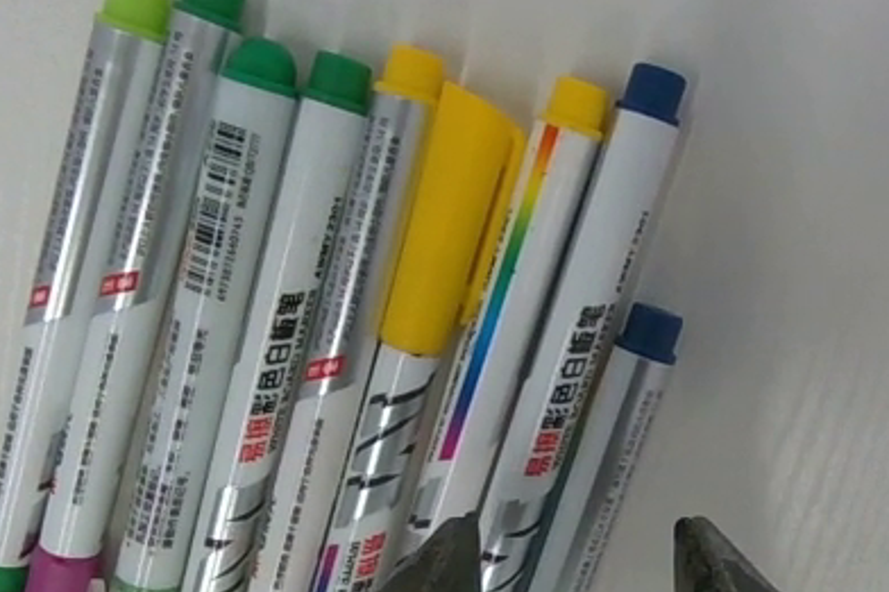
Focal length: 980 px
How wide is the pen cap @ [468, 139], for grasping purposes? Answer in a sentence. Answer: The span of the pen cap @ [468, 139] from edge to edge is 11 millimeters.
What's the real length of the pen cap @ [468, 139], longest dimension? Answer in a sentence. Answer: The longest visible dimension of the pen cap @ [468, 139] is 42 millimeters.
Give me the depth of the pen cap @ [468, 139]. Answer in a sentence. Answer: The range from the camera to the pen cap @ [468, 139] is 154 millimeters.
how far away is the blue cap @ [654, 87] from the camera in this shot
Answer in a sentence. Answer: The camera is separated from the blue cap @ [654, 87] by 153 millimeters.
